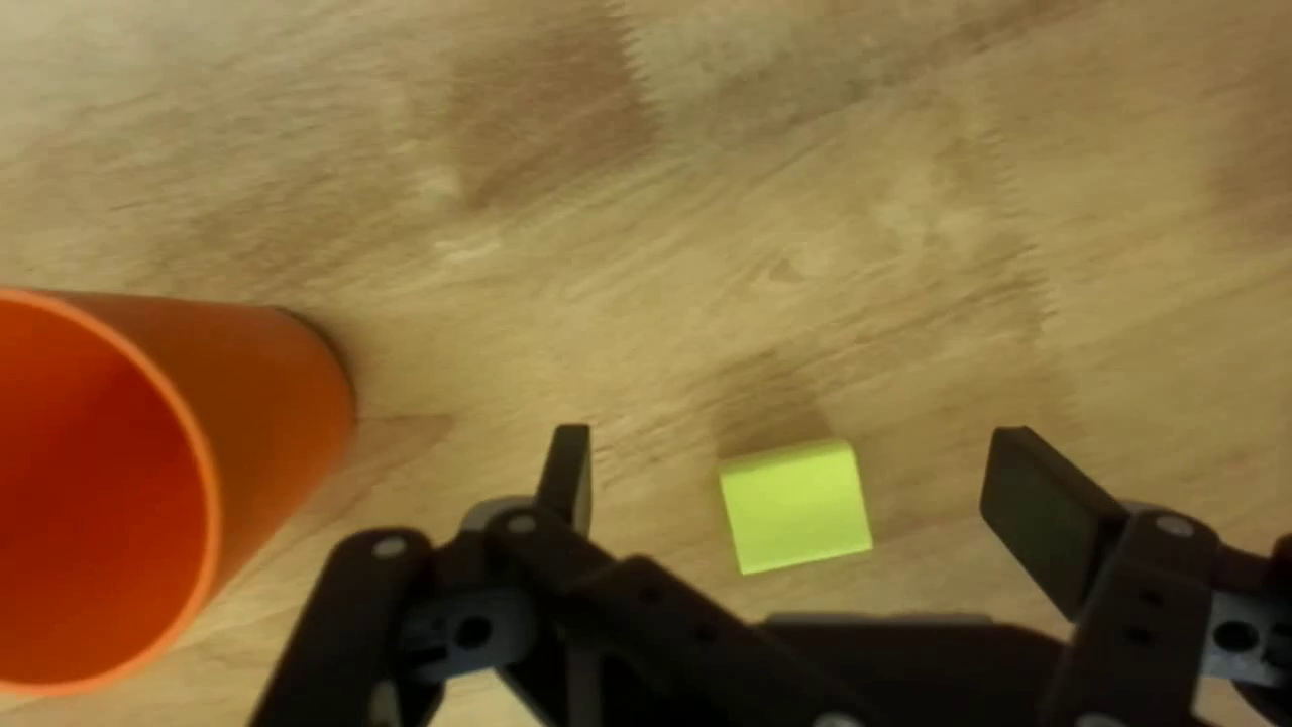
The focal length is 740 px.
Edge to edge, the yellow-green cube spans 34 millimeters.
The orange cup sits 165 millimeters from the camera.
